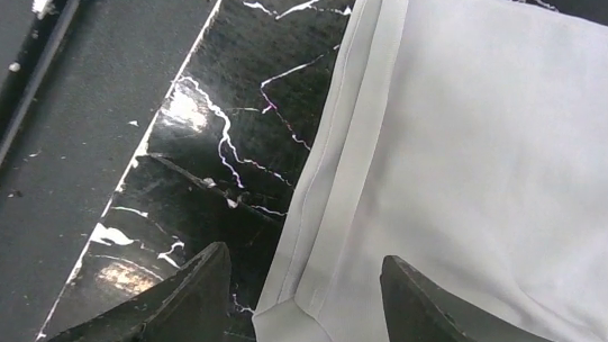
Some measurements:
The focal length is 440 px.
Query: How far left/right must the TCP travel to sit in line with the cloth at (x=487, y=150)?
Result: Right 7 cm.
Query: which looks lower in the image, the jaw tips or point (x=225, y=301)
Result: Point (x=225, y=301).
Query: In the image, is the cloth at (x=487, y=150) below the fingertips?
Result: No.
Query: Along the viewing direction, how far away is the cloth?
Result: Approx. 17 cm.
